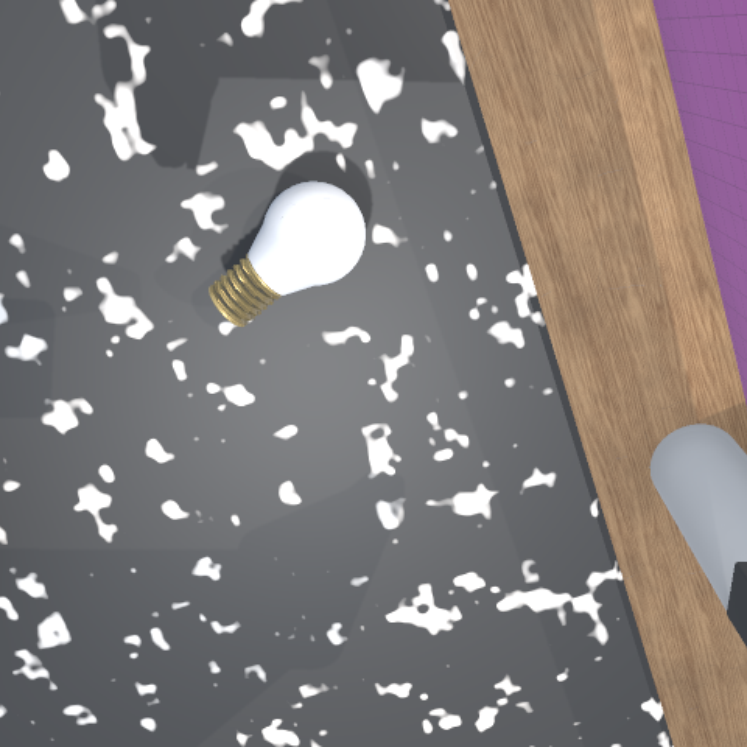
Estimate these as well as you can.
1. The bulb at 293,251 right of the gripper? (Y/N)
N.
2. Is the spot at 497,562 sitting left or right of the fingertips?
Right.
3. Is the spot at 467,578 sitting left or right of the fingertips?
Easy: right.
